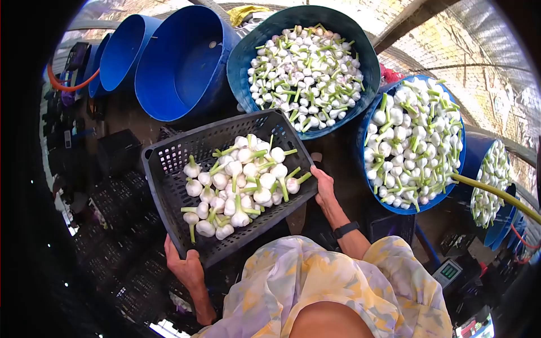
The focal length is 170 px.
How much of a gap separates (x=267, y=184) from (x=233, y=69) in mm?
505

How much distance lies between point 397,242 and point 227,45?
33.64 inches

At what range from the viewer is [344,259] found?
0.577 ft

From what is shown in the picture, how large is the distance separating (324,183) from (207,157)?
15.53 inches

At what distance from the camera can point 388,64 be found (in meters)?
0.79

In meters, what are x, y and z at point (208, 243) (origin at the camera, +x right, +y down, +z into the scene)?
(-0.242, 0.212, 0.467)

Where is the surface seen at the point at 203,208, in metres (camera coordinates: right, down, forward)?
(-0.246, 0.099, 0.459)

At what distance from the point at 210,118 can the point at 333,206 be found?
85.3 centimetres

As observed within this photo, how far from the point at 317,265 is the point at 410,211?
2.414 ft

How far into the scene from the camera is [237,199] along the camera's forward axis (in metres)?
0.47

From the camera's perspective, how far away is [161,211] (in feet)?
0.92

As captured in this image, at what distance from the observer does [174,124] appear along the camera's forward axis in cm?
71.2

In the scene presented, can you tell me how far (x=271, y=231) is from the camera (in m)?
0.67

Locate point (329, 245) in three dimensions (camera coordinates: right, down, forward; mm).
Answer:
(110, 181, 405)

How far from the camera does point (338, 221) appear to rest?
0.42 m

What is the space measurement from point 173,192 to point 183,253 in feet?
0.86

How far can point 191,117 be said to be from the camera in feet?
2.40

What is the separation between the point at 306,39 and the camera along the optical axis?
0.65 meters
